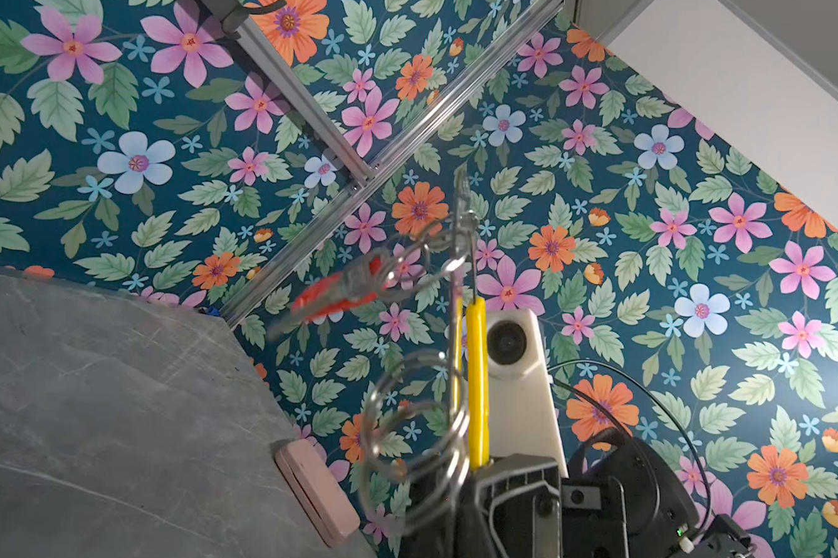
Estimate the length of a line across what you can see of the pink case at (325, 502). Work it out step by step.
True size ≈ 16.1 cm
Endpoints: (289, 443), (347, 538)
Size in pixels = √((347 − 289)² + (538 − 443)²) = 111 px
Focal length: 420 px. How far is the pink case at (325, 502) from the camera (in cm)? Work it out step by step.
Depth = focal length × true size / size in pixels = 420 × 16.1 / 111 = 60.9 cm
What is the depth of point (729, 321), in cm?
72.8
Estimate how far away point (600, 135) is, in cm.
83.1
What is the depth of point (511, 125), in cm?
87.1
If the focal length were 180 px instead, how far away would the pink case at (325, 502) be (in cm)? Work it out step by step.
Depth = focal length × true size / size in pixels = 180 × 16.1 / 111 = 26.1 cm
